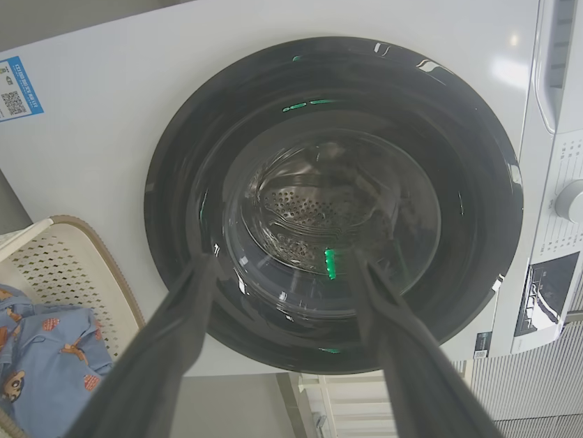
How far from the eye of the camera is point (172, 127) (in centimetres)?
37.5

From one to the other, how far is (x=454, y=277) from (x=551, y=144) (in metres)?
0.196

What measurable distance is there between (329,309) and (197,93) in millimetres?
360

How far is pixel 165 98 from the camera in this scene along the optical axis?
0.384 metres

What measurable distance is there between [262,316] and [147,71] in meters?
0.363

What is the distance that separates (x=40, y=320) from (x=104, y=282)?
9.5 cm

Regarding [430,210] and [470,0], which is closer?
[470,0]

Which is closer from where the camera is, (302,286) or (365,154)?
(365,154)

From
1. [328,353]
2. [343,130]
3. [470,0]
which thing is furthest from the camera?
[328,353]

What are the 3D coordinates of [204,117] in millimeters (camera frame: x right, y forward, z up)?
(-94, 363, 108)

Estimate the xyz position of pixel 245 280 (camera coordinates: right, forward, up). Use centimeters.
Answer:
(-6.8, 51.7, -9.1)

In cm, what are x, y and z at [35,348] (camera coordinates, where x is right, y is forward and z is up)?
(-31.1, 41.5, -15.7)

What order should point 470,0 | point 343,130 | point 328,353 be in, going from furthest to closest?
point 328,353
point 343,130
point 470,0

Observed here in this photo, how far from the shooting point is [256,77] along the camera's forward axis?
1.112 feet

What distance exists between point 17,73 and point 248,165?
0.965ft

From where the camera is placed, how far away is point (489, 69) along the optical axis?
1.130 ft

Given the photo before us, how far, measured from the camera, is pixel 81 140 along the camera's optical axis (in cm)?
42.2

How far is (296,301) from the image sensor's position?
539mm

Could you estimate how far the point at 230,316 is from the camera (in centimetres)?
50.9

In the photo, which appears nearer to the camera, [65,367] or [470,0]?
[470,0]

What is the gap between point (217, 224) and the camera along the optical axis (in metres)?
0.463

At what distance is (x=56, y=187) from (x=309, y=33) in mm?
391

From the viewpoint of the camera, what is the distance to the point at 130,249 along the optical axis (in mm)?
509
